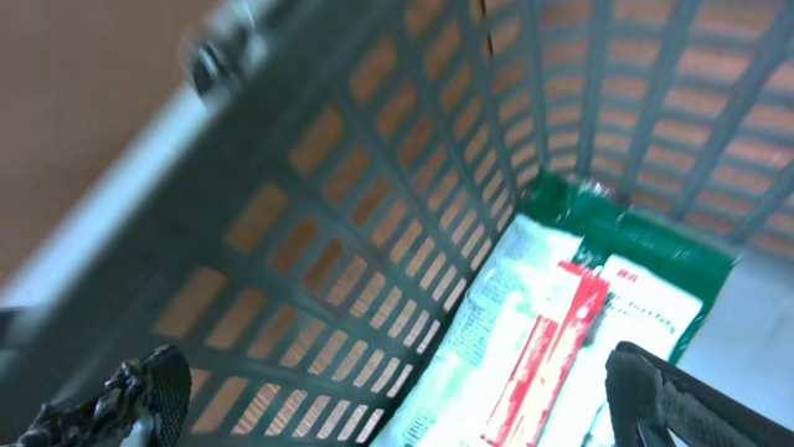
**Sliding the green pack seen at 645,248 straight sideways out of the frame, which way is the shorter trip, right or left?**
Right

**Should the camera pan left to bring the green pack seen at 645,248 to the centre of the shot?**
No

